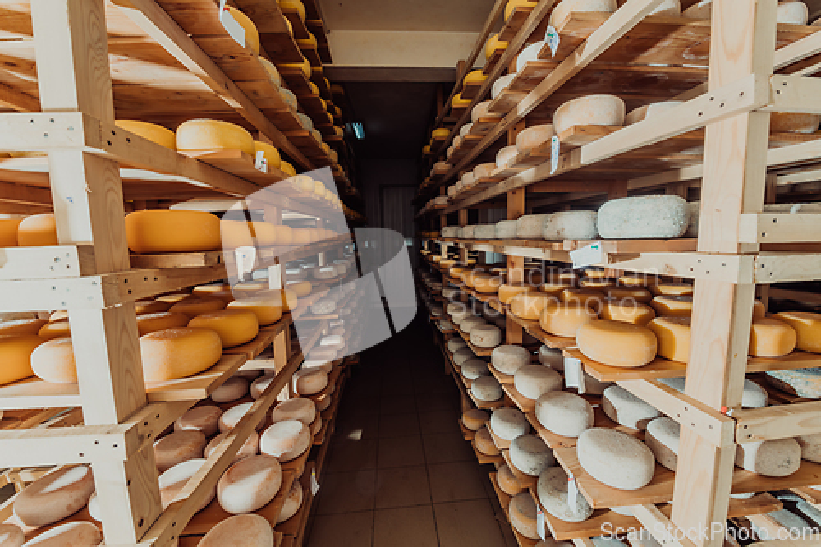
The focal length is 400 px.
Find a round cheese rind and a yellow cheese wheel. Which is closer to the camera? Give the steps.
Round cheese rind: at (614, 459), depth ~ 125.8 cm
Yellow cheese wheel: at (173, 232), depth ~ 113.4 cm
Comparison: 113.4 < 125.8
Closer: yellow cheese wheel
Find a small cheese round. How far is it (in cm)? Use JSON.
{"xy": [616, 344], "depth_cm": 120.0}
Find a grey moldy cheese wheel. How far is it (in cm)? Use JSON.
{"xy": [644, 217], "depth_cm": 114.2}
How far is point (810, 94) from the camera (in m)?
0.914
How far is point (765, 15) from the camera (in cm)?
89.2
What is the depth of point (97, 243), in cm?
87.7
